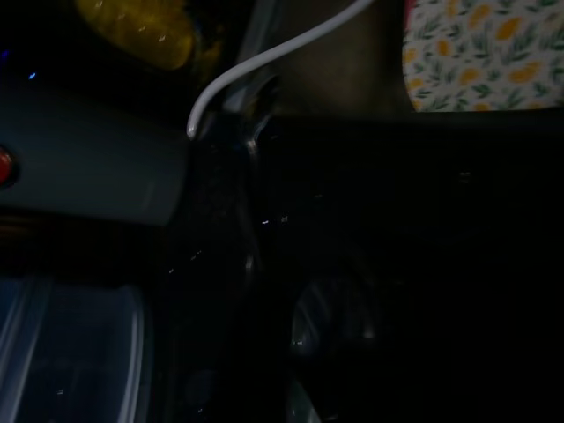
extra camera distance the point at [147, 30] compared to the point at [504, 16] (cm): 5.9
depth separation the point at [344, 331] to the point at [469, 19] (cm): 23.6
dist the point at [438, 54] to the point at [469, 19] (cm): 3.7
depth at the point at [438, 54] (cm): 35.7
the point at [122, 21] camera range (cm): 36.5
